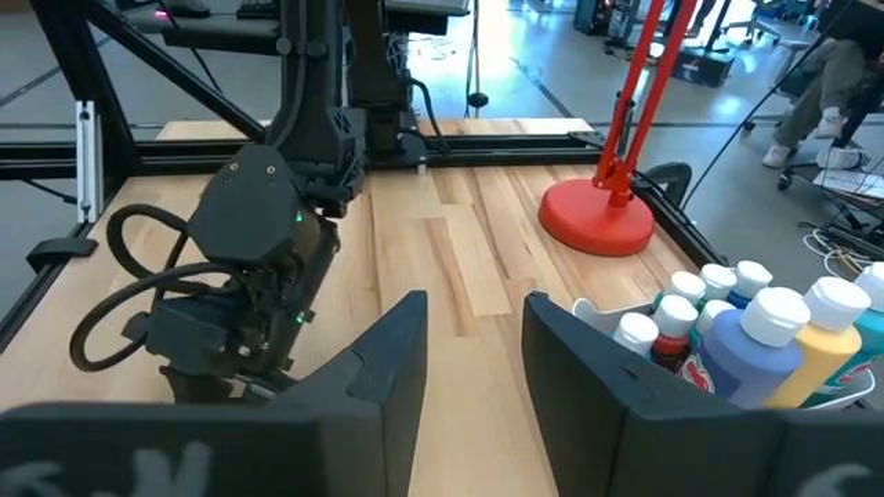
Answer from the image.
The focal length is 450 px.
Check: the big blue bottle at (870, 280) lies to the left of the end effector?
nope
how far ahead of the gripper tips is the big blue bottle at (870, 280) along its axis
Use cm.
roughly 17 centimeters
